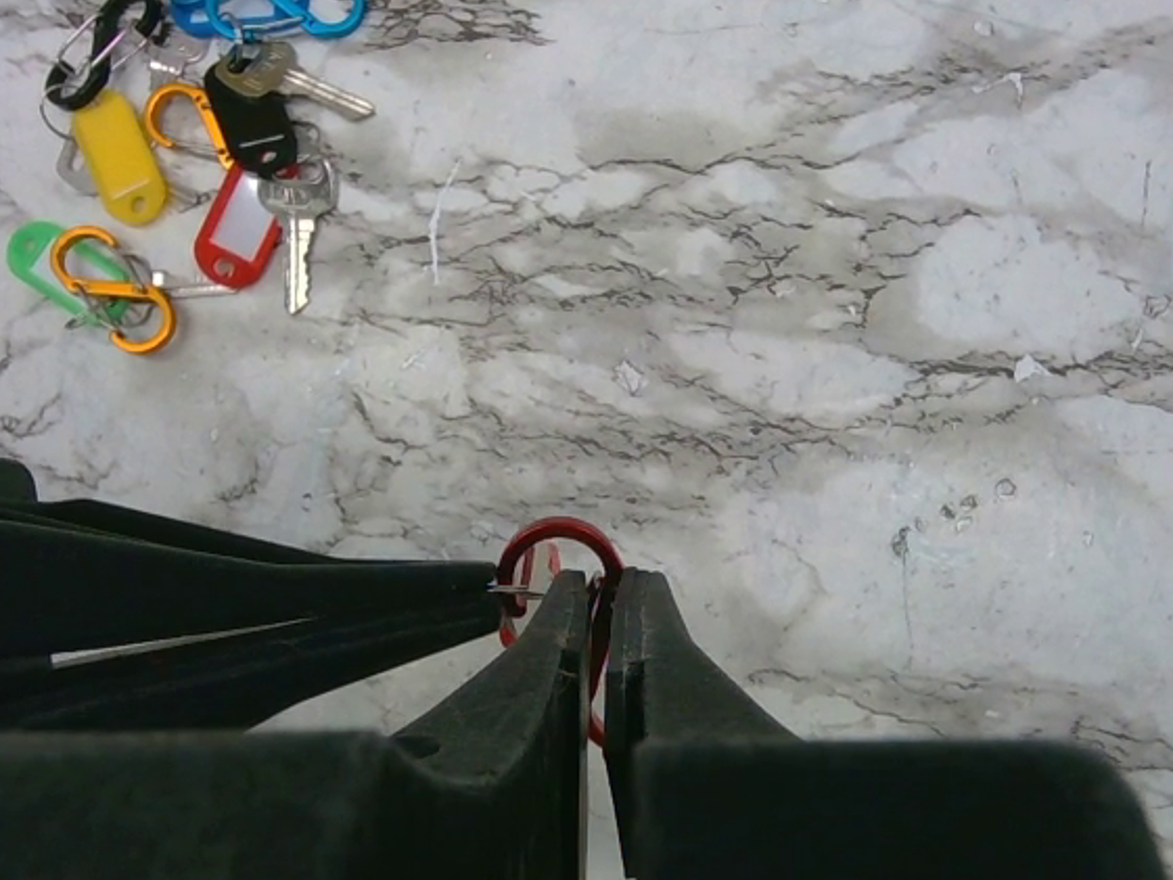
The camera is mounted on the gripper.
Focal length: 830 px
For someone facing the lens head-on, which arm, left or right, could reach the yellow tag at pixel x=107, y=130 without crossing their body?

right

To move the red-tagged key at pixel x=237, y=239 toward the middle of the image, do I slide it right or left?

right

If you kept only the pixel columns with index above width / 2, would the red-tagged key at pixel x=237, y=239 still be visible?

no

Rejecting the object shown lower in the frame, which of the silver key at pixel x=274, y=72 or the red-tagged key at pixel x=237, y=239 would be chosen?

the silver key

Starting at the middle of the photo, does the path to the yellow tag at pixel x=107, y=130 head towards or away from the right border?

away from

If this photo were cut into a left photo and a right photo, which one, right or left, would the silver key at pixel x=274, y=72 mostly fit into?

left

